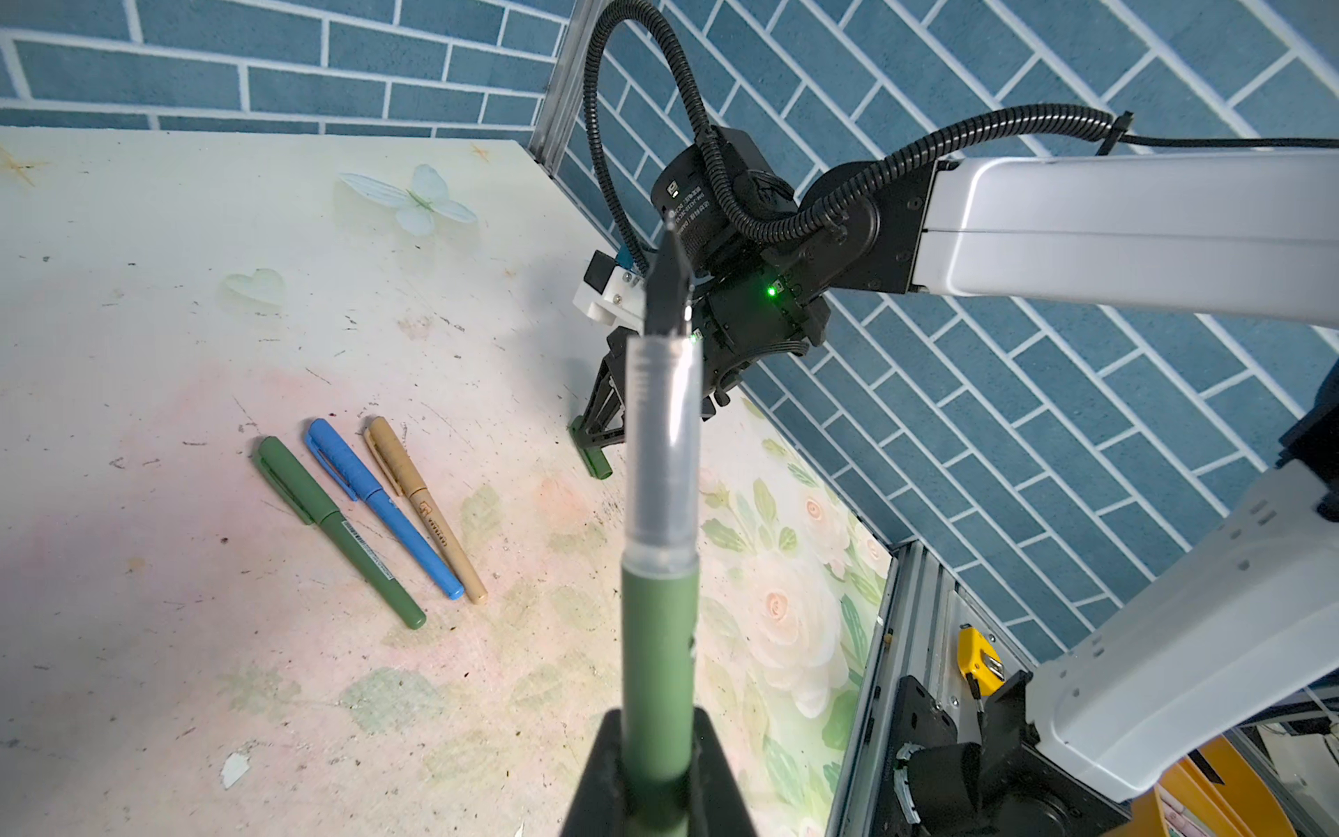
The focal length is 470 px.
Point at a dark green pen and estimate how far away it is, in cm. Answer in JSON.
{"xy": [286, 475], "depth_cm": 27.0}
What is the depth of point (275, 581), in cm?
25.1
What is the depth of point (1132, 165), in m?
0.184
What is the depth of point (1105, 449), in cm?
47.8
